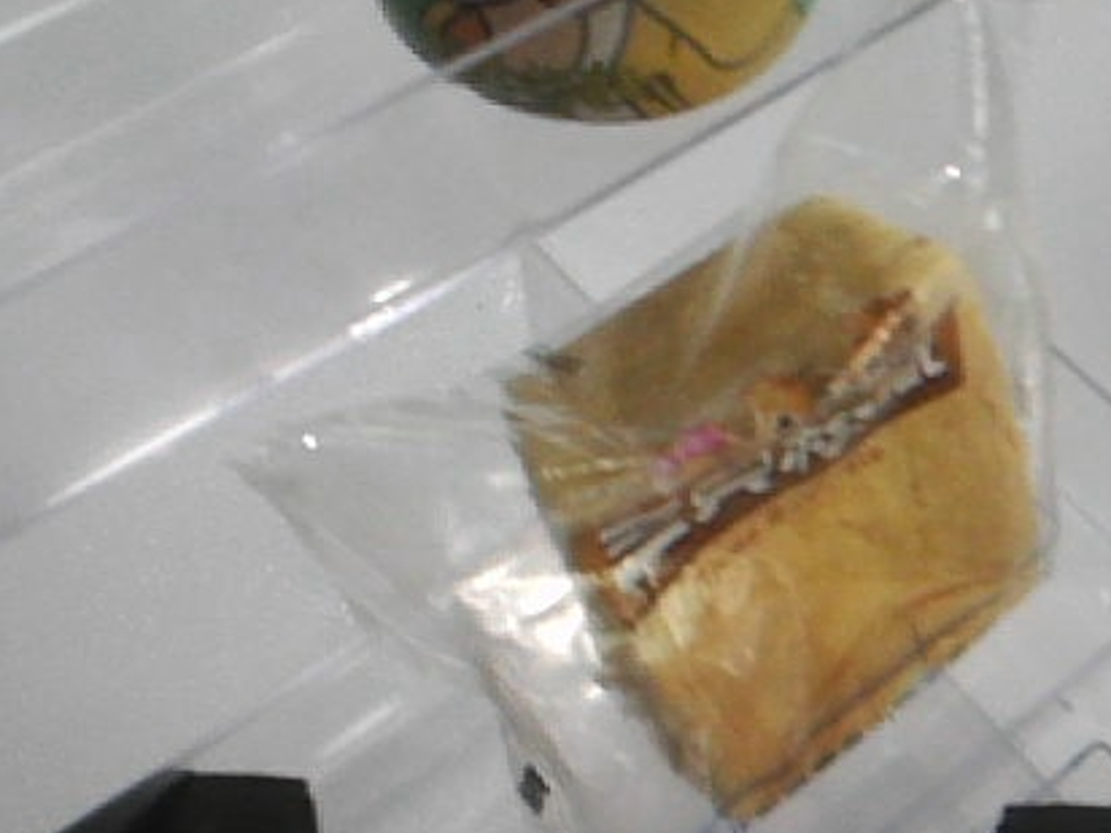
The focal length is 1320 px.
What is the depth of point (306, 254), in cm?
42.3
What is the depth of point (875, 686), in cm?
21.5
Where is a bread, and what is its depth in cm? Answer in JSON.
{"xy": [788, 500], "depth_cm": 18.7}
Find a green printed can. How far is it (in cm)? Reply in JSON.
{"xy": [605, 44], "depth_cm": 16.8}
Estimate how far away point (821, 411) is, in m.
0.18
